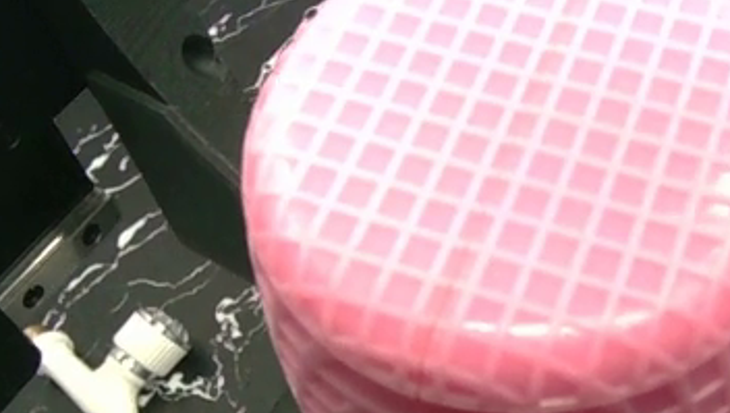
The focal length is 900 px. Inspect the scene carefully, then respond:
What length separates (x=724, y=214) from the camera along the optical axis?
0.186 feet

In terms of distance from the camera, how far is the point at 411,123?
0.214ft

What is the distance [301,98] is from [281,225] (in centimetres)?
1.1

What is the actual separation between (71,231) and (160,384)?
0.373m

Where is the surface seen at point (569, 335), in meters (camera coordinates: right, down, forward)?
(0.013, 0.008, 0.055)

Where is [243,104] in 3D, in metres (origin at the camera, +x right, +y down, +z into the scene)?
(-0.024, -0.021, 0.202)

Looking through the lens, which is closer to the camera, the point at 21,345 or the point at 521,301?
the point at 521,301

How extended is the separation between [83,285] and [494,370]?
0.615 metres

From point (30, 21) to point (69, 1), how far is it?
1.6 centimetres

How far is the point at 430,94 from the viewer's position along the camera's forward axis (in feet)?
0.218

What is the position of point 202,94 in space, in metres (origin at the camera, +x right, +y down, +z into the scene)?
(-0.031, -0.022, 0.195)

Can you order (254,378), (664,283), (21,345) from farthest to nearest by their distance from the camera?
(254,378), (21,345), (664,283)

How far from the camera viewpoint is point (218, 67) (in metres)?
0.200

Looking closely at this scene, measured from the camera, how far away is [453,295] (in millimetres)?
57

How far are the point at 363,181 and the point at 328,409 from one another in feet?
0.058

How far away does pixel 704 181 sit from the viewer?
0.191 feet

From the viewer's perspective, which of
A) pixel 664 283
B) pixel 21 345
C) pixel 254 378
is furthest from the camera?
pixel 254 378

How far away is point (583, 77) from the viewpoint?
2.54 inches

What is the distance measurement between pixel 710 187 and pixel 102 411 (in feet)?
1.780

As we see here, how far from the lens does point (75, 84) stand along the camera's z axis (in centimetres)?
20.7

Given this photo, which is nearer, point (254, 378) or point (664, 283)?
point (664, 283)

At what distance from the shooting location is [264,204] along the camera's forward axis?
0.215ft

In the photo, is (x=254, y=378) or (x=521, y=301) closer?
(x=521, y=301)
